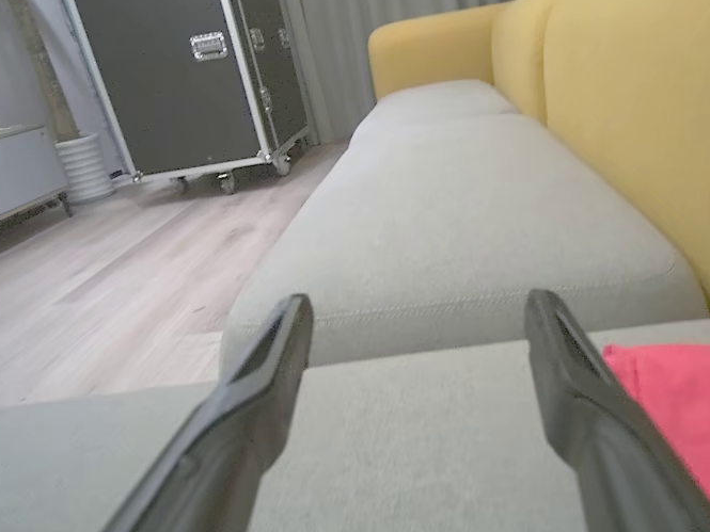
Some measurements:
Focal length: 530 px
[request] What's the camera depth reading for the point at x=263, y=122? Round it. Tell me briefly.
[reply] 8 feet or so.
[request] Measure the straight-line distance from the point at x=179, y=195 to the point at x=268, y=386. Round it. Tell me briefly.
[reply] About 10 feet apart.
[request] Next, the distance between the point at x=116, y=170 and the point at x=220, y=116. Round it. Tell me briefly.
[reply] That's roughly 5 feet.
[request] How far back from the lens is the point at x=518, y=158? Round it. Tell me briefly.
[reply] It's roughly 3 feet from the lens.
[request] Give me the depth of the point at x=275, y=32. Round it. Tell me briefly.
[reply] The point at x=275, y=32 sits about 10 feet away.
